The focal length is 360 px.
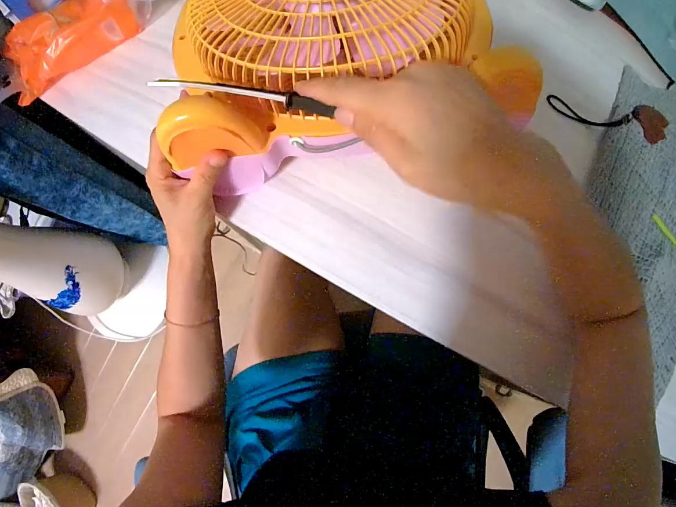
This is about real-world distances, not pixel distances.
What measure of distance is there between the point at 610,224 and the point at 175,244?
451 millimetres

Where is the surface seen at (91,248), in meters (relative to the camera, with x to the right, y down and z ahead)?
(-0.717, -0.003, 0.863)

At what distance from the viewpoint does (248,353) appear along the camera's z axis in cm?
56.3

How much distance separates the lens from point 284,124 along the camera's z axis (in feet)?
0.86

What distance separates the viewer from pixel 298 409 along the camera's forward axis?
49.4 cm

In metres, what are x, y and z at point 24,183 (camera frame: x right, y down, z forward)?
(-0.606, -0.124, 0.483)

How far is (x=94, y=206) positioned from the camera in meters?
0.68

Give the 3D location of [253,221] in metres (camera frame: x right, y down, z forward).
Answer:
(-0.079, -0.030, 0.328)

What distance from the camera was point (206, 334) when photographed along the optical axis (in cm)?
33.5

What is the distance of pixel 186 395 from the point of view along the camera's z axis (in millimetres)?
338

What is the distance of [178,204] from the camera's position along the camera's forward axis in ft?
0.89

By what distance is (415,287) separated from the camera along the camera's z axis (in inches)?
12.35

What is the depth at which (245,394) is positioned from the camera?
0.53 m
